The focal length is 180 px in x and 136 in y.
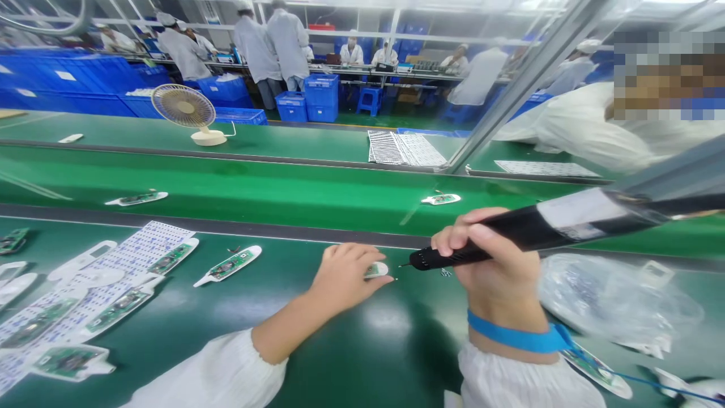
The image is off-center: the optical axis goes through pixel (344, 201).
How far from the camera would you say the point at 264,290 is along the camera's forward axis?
1.003ft

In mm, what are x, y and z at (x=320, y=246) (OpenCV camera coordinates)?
(-51, 125, 367)

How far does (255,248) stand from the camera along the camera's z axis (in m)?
0.34

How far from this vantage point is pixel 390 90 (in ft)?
11.31

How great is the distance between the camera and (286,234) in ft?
1.24

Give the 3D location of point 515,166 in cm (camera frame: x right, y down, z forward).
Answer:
(64.7, -18.0, 65.9)

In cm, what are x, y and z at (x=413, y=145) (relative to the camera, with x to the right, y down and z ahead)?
(29.3, -31.9, 73.9)

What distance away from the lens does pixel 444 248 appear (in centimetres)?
18.9

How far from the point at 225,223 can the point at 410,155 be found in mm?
657

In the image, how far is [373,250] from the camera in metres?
0.30

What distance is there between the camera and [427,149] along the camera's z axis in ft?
2.33

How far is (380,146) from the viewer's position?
689 millimetres

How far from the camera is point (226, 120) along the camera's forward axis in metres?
1.79
